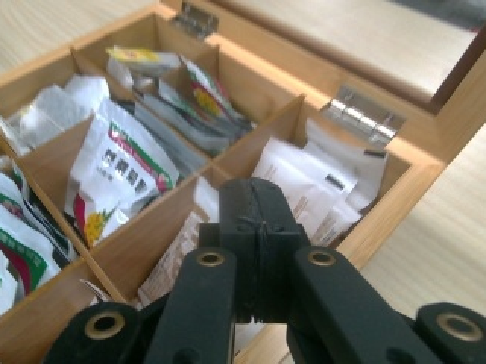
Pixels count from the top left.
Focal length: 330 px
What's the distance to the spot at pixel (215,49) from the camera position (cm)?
21
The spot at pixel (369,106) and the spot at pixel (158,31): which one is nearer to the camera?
spot at pixel (369,106)
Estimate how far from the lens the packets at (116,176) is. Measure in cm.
17
